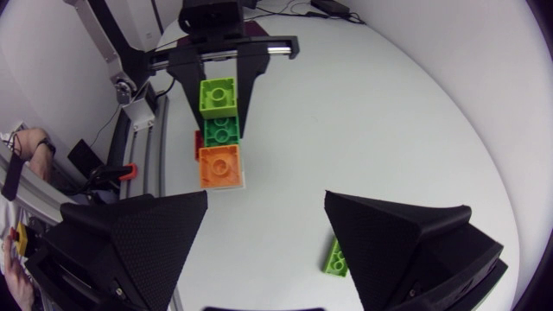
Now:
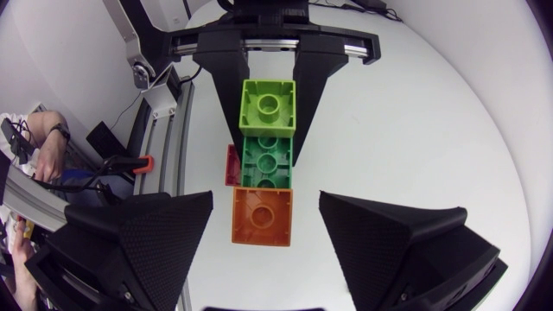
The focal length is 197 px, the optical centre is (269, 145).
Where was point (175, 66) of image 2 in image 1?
[152, 81]
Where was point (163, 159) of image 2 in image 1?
[145, 166]
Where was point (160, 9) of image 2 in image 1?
[133, 24]
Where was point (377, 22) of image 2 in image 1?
[339, 27]
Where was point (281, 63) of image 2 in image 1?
hidden
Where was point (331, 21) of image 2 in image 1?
[294, 29]
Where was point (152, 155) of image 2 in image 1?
[135, 163]
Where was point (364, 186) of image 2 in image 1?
[325, 176]
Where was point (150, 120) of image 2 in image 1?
[131, 132]
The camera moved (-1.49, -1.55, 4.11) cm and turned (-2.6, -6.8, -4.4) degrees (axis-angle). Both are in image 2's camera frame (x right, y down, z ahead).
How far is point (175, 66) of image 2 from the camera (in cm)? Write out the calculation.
In image 1: (152, 81)
Lens distortion: too large to triangulate
Depth ~ 50.4 cm
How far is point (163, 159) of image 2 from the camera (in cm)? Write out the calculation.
In image 1: (145, 166)
Lens distortion: too large to triangulate
Depth ~ 28.4 cm
